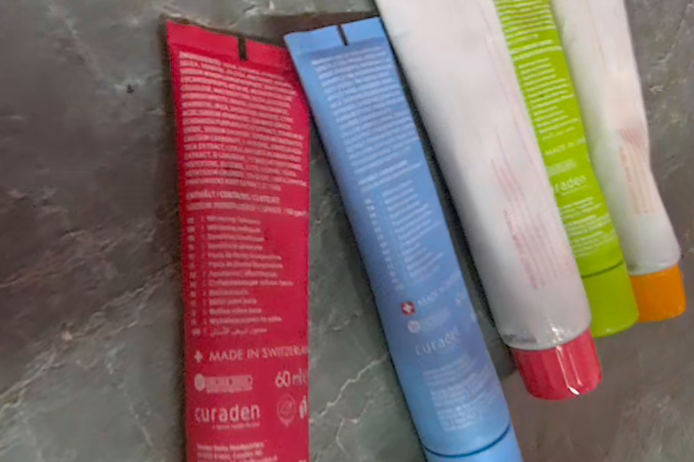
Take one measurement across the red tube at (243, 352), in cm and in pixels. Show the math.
Actual size ≈ 3.3 cm
Endpoints: (185, 355), (307, 350)
Size in pixels = √((307 − 185)² + (355 − 350)²) = 122 px
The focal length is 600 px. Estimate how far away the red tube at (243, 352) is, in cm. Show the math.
Depth = focal length × actual size / size in pixels = 600 × 3.3 / 122 = 16.2 cm
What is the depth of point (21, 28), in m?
0.144
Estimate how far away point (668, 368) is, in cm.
29.1
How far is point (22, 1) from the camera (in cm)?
14.4
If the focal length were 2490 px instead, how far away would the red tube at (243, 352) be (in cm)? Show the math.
Depth = focal length × actual size / size in pixels = 2490 × 3.3 / 122 = 67.4 cm
